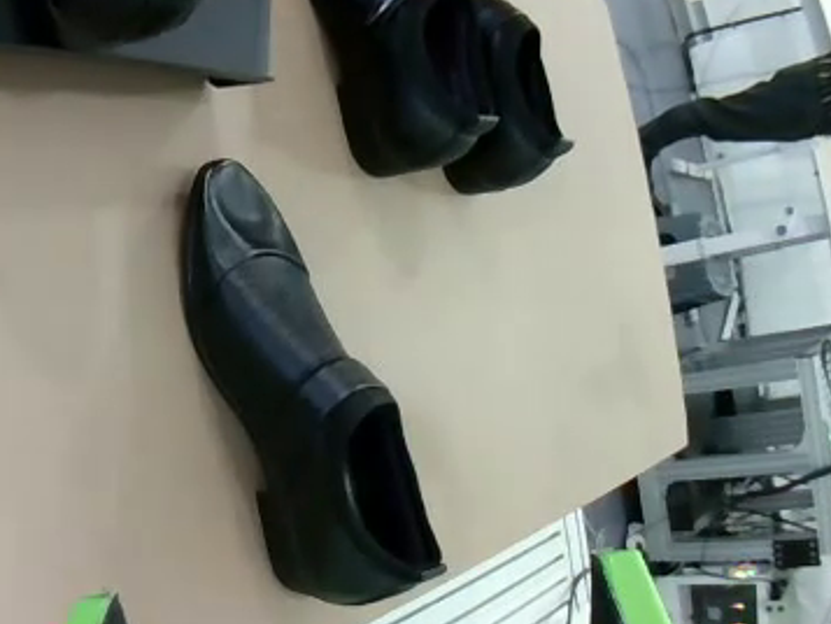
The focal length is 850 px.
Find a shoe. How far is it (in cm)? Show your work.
Pixel: (350, 539)
Opposite edges: (218, 161), (375, 599)
Size in the image = √((375 − 218)² + (599 − 161)²) = 465 px
Physical size ≈ 26.9 cm
Distance = focal length × physical size / size in the image = 850 × 26.9 / 465 = 49.2 cm
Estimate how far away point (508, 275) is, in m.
0.743
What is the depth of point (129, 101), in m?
0.475
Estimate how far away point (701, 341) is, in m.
3.376
